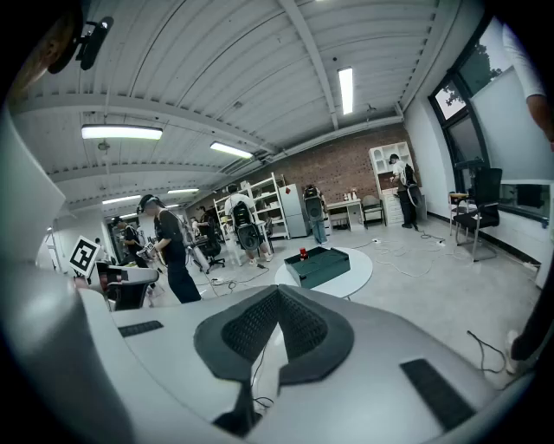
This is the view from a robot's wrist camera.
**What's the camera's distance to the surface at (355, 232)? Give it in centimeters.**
~275.4 centimeters

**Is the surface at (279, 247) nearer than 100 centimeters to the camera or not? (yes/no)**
no

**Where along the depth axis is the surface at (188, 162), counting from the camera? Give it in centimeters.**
~314.4 centimeters

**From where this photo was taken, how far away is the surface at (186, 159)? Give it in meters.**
~2.974 meters

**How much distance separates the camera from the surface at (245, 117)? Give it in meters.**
~2.176 meters

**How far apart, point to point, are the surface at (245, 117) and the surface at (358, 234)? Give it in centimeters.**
~339.1 centimeters

